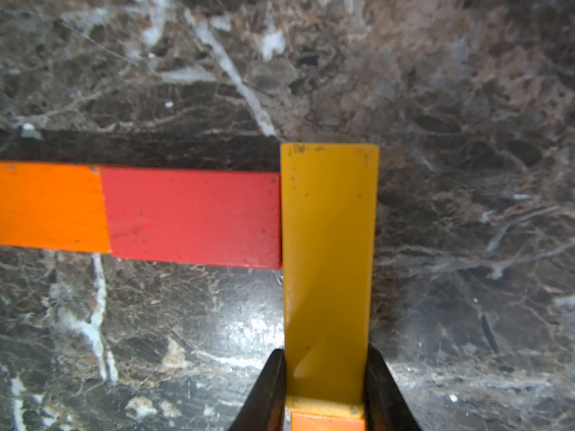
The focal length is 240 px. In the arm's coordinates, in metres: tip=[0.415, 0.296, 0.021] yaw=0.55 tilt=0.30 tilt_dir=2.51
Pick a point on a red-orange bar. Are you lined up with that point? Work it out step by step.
Red-orange bar: at (42, 201)
Spot straight below the gripper: (324, 359)
Gap right in the image ~ -0.097 m
Gap up in the image ~ 0.057 m
Image right, in the arm's axes = (cos(yaw), sin(yaw)) = (cos(0.55), sin(0.55)) = (0.853, 0.523)
Image up, in the arm's axes = (-sin(yaw), cos(yaw)) = (-0.523, 0.853)
Move = gap right * image right + gap up * image up = -0.097 * (0.853, 0.523) + 0.057 * (-0.523, 0.853) = (-0.113, -0.002) m
Goal = tip + move = (0.415, 0.296) + (-0.113, -0.002) = (0.302, 0.294) m
Length of the move = sqrt((-0.113)**2 + (-0.002)**2) = 0.113 m
Lined up (within 0.02 m)? 0.113 >= 0.02, so no
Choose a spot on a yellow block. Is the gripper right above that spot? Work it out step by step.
Yellow block: at (329, 174)
Spot straight below the gripper: (324, 359)
Gap right in the image ~ 0.003 m
Gap up in the image ~ 0.066 m
Image right, in the arm's axes = (cos(yaw), sin(yaw)) = (cos(0.55), sin(0.55)) = (0.853, 0.523)
Image up, in the arm's axes = (-sin(yaw), cos(yaw)) = (-0.523, 0.853)
Move = gap right * image right + gap up * image up = 0.003 * (0.853, 0.523) + 0.066 * (-0.523, 0.853) = (-0.032, 0.058) m
Goal = tip + move = (0.415, 0.296) + (-0.032, 0.058) = (0.383, 0.354) m
Length of the move = sqrt((-0.032)**2 + 0.058**2) = 0.066 m
Lined up (within 0.02 m)? 0.066 >= 0.02, so no
